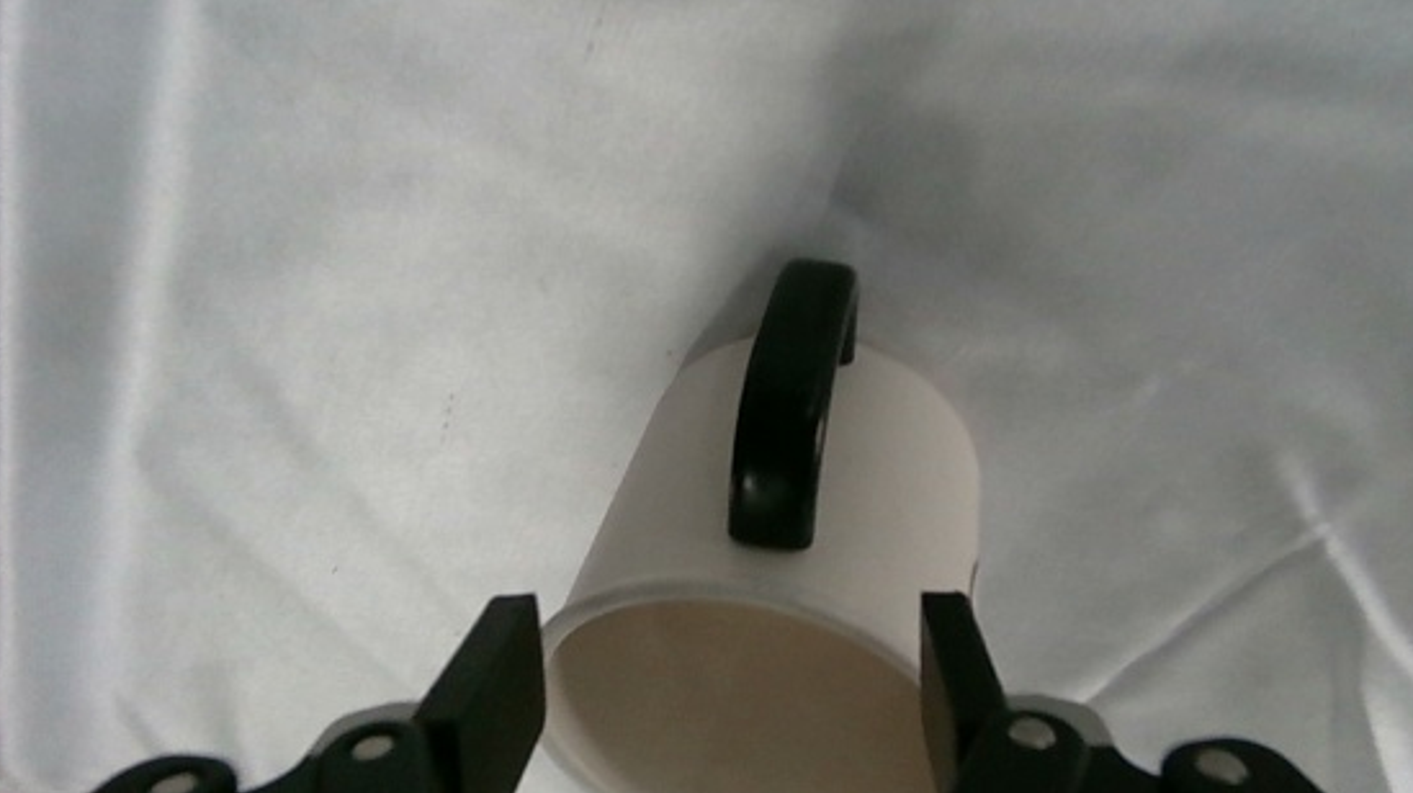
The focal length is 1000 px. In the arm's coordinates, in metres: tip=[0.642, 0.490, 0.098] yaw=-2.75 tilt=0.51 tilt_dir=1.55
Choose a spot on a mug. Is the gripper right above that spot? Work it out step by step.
Mug: at (734, 637)
Going straight down, the gripper lands at: (747, 579)
Error right in the image ≈ -0.011 m
Error up in the image ≈ -0.051 m
Image right, in the arm's axes = (cos(yaw), sin(yaw)) = (cos(-2.75), sin(-2.75)) = (-0.924, -0.382)
Image up, in the arm's axes = (-sin(yaw), cos(yaw)) = (0.382, -0.924)
Move = error right × image right + error up × image up = -0.011 × (-0.924, -0.382) + (-0.051) × (0.382, -0.924) = (-0.009, 0.051) m
Goal = tip + move = (0.642, 0.490) + (-0.009, 0.051) = (0.633, 0.541) m
Length of the move = √((-0.009)² + 0.051²) = 0.052 m
Lined up (within 0.02 m)? 0.052 ≥ 0.02, so no
